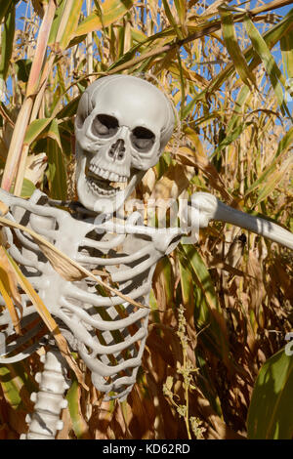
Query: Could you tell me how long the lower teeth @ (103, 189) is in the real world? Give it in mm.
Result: 46mm
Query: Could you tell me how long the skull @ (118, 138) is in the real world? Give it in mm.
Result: 209mm
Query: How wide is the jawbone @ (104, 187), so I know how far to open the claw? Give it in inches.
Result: 3.4in
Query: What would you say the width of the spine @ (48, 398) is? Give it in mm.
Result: 55mm
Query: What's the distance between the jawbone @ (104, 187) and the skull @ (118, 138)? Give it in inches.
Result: 3.1in
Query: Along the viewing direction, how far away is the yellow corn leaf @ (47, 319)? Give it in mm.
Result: 989mm
